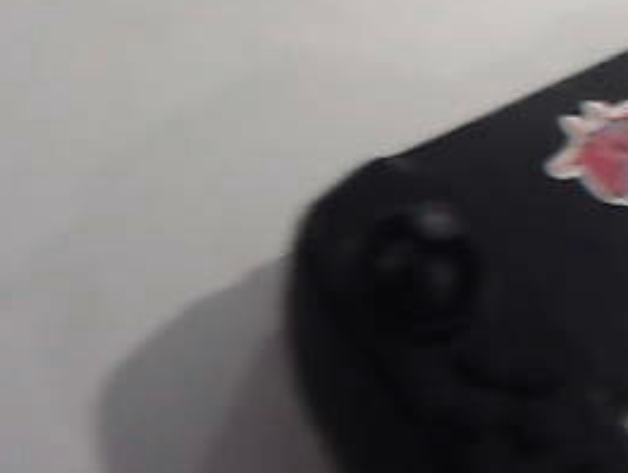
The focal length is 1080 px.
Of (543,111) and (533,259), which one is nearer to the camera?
(533,259)

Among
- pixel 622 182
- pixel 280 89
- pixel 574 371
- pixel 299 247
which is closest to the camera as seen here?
pixel 574 371

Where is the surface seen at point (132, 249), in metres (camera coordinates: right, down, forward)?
(-0.043, 0.003, 0.278)

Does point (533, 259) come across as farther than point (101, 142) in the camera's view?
No

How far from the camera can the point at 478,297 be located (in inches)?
9.26

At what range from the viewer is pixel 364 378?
23.8 centimetres

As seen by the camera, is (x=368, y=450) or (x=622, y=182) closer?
(x=368, y=450)

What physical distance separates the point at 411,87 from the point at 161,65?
7.1 cm

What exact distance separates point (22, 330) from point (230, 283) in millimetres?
47

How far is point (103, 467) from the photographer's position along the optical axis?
0.813 ft

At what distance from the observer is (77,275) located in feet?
0.89

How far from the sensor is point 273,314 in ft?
0.90

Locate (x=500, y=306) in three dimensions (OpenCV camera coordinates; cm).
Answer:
(4.0, 1.6, 23.5)

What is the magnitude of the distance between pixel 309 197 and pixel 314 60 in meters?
0.05

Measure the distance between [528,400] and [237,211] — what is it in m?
0.10

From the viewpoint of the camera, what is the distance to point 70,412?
0.25m

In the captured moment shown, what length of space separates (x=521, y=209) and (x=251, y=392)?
0.252 ft

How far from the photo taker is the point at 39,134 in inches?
11.53

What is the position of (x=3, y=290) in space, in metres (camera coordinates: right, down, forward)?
(-0.069, 0.012, 0.268)

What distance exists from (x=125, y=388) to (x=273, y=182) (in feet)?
0.22

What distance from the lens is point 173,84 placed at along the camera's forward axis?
0.31 m

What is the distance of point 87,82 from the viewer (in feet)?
1.00

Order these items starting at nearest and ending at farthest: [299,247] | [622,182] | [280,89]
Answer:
[299,247] → [622,182] → [280,89]
